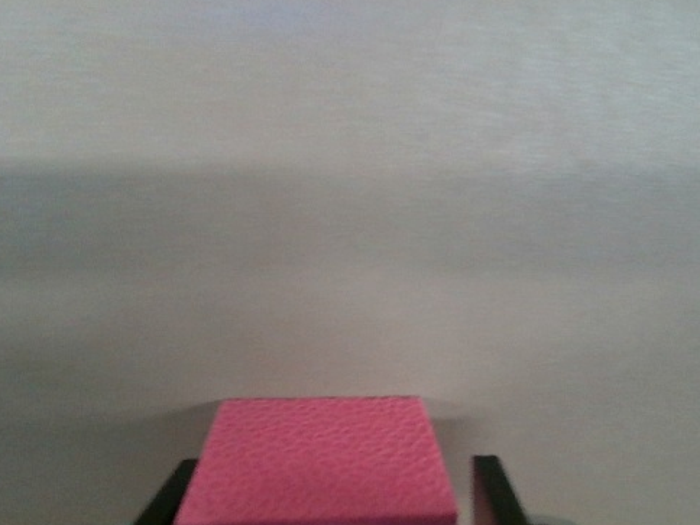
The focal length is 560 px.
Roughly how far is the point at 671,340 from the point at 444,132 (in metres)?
0.099

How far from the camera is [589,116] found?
0.158m

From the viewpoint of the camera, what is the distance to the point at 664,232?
165 millimetres

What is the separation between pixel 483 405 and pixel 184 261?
3.99 inches

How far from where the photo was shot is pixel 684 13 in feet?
0.503

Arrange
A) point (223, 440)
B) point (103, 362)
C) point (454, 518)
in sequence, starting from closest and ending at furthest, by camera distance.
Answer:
1. point (454, 518)
2. point (223, 440)
3. point (103, 362)

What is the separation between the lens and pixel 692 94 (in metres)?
0.158

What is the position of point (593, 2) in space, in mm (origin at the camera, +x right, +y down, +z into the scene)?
(68, -73, 152)

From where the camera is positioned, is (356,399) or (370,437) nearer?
(370,437)

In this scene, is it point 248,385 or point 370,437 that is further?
point 248,385

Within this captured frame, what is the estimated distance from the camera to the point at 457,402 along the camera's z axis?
174 millimetres

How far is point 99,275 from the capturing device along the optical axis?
0.536ft

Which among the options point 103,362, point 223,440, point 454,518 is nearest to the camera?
point 454,518

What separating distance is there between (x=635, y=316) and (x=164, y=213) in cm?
14.5

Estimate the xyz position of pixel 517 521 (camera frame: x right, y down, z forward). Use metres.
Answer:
(0.036, 0.056, 0.117)

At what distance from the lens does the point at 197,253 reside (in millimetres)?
163

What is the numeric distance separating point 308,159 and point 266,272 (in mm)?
35

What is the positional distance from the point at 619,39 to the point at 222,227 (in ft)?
0.410

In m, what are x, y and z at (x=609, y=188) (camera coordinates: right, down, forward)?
(0.077, -0.022, 0.162)

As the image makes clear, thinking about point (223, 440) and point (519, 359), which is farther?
point (519, 359)

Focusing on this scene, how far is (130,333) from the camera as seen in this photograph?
167mm

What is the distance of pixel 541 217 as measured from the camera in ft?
0.537

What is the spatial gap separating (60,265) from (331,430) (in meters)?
0.090
